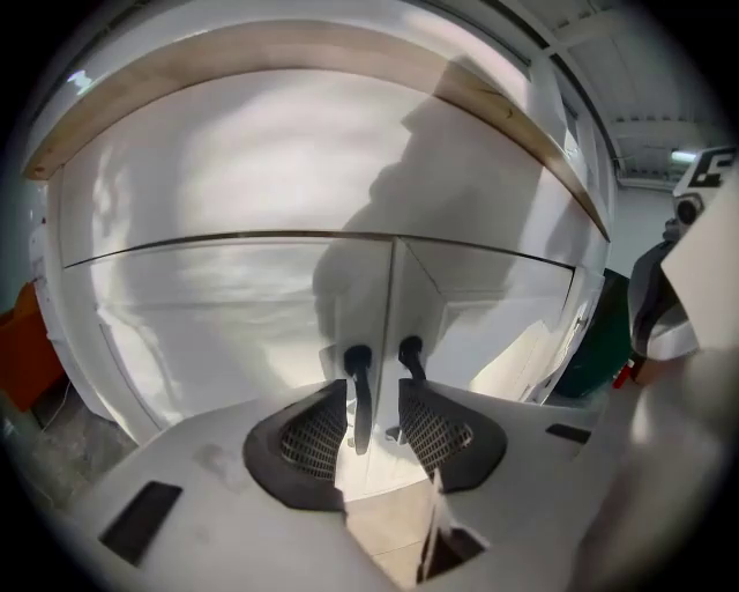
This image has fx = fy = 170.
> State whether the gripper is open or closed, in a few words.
Open, with a gap between fingers
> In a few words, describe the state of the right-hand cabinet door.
Slightly open
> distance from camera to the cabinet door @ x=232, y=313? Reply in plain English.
8.0 centimeters, roughly.
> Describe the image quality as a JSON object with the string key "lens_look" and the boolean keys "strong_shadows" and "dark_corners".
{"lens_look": "fisheye", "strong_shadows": true, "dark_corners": true}
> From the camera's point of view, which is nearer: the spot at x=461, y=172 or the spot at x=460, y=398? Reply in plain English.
The spot at x=460, y=398, by the look of it.
